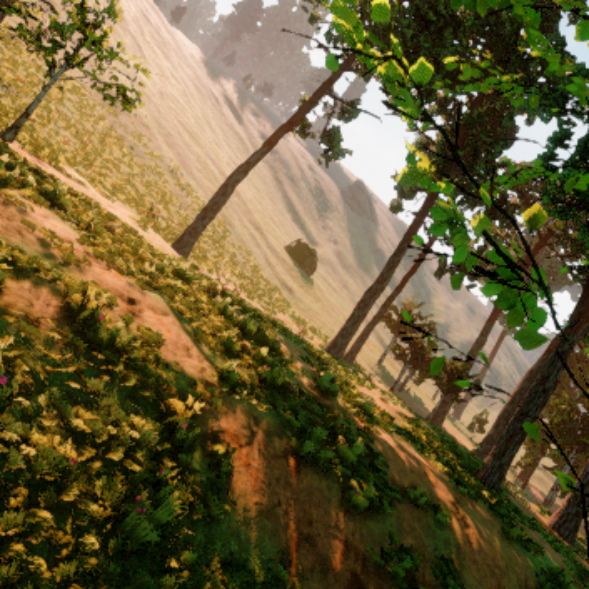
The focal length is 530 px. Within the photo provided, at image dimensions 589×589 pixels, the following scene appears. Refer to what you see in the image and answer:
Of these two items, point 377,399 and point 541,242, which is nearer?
point 377,399

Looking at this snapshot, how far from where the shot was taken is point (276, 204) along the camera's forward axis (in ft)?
264

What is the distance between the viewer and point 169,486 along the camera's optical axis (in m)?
6.61

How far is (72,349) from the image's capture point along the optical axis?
7.75 m

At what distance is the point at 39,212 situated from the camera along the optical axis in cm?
1076

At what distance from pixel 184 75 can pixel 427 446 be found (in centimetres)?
7608

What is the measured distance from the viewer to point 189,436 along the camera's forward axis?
25.5 feet

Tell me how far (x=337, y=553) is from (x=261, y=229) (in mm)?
43101

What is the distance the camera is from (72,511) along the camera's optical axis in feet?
19.4

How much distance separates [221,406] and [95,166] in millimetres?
21169

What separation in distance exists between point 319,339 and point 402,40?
2053 cm

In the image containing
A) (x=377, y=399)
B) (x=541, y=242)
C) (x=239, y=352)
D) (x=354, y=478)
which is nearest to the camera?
(x=354, y=478)

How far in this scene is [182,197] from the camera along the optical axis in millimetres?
36242

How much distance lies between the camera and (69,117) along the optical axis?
96.8 feet

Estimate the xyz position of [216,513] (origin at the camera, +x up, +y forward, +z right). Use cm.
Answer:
(-289, 749, -98)

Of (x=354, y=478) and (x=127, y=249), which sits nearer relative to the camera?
(x=354, y=478)

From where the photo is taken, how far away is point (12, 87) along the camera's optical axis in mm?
25403

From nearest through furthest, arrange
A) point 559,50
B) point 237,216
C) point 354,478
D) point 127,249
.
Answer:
point 354,478, point 127,249, point 559,50, point 237,216

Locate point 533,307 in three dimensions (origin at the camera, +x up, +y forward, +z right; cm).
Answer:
(-12, 445, 211)

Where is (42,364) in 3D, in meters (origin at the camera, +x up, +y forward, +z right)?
(-0.83, 7.10, -2.99)

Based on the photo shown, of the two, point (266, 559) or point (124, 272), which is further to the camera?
point (124, 272)

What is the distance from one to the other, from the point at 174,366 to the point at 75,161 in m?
18.7

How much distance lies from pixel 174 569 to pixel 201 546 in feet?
1.54
